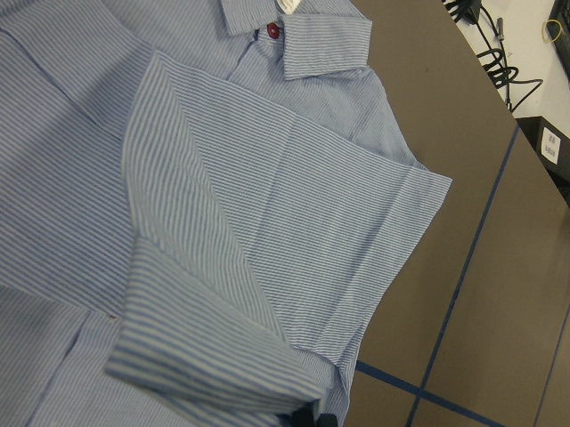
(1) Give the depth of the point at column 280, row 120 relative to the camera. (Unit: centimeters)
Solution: 34.0
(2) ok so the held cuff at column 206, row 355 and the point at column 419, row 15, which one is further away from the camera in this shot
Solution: point at column 419, row 15
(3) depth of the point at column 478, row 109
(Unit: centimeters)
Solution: 53.6
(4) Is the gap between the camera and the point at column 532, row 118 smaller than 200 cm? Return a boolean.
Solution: true
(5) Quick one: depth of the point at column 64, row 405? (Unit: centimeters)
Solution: 26.2
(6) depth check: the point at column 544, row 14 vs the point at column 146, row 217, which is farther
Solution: point at column 544, row 14
